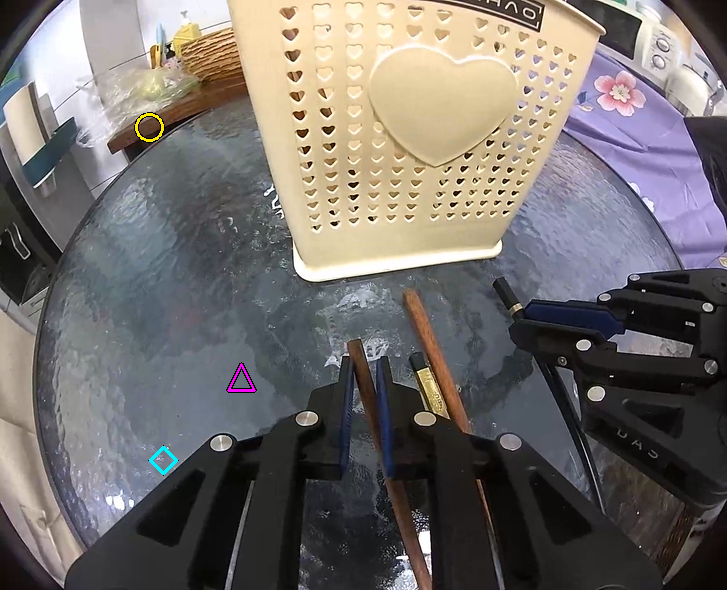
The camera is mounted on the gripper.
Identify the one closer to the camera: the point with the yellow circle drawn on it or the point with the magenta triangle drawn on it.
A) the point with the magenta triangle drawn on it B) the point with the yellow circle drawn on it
A)

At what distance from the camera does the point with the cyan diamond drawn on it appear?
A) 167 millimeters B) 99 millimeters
B)

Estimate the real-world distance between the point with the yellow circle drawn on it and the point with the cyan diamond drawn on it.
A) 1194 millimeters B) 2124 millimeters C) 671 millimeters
C)

